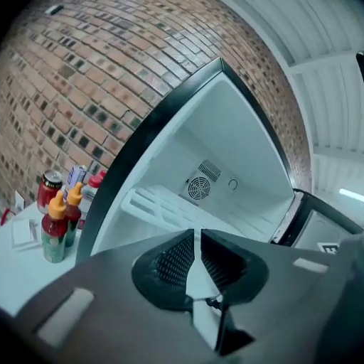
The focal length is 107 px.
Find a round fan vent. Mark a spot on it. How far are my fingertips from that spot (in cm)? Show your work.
Where the fingertips would meet: at (203, 228), depth ≈ 11.0 cm
Round fan vent: at (197, 188), depth ≈ 35.7 cm
Ahead = object depth - fingertip depth = 35.7 - 11.0 = 24.7 cm
Right of the fingertips ≈ 0.0 cm
Down from the fingertips ≈ -2.0 cm
Straight-line distance = √(ahead² + right² + down²) = √(24.7² + 0.0² + (-2.0)²) = 24.8 cm
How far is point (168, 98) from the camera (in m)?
0.096
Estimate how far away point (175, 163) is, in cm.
31.8
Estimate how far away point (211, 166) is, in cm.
36.6
